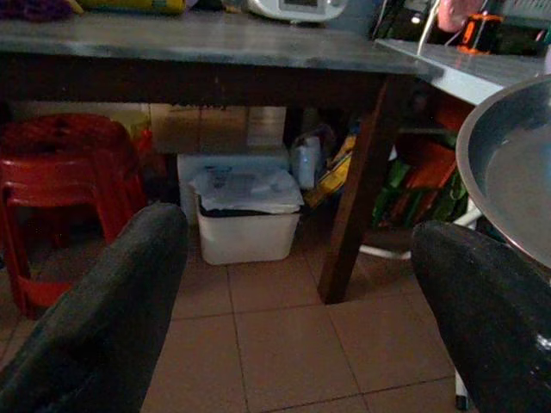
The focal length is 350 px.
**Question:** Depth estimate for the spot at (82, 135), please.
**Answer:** Around 0.817 m.

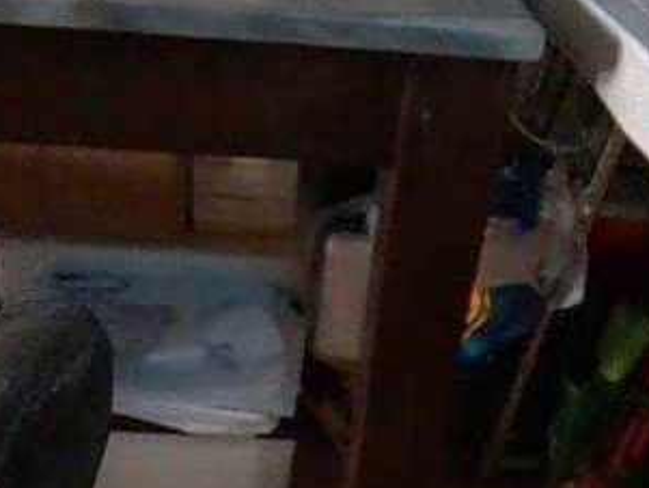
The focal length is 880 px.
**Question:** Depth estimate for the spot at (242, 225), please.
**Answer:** Around 1.087 m.

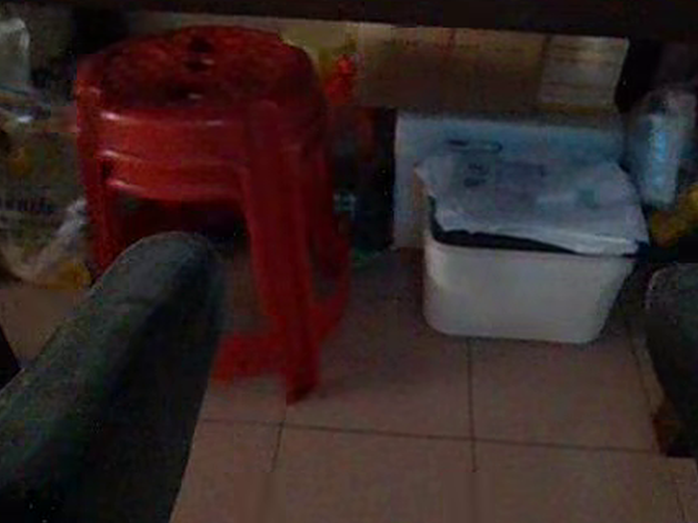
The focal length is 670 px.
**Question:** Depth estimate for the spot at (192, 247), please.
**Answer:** Around 0.092 m.

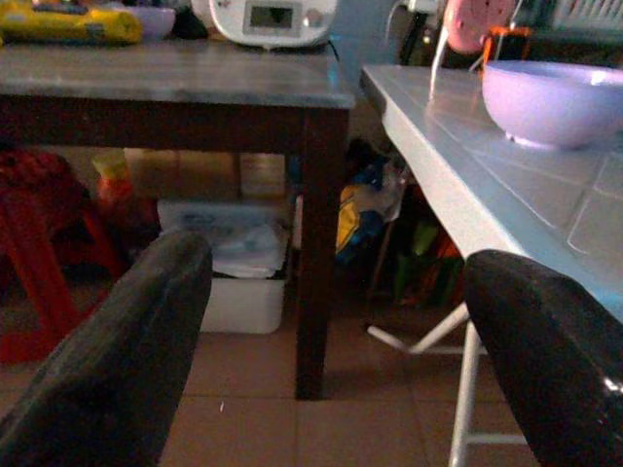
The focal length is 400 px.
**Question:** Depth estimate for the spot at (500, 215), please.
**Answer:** Around 0.254 m.

